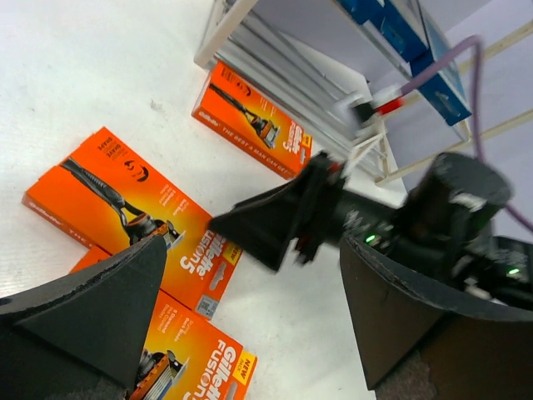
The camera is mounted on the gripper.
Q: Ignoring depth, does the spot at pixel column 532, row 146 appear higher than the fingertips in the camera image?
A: Yes
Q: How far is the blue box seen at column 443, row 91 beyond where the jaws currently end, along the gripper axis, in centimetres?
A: 33.2 centimetres
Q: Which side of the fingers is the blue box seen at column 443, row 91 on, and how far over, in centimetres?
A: Right: 25.0 centimetres
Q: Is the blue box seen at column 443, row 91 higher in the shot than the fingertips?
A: Yes
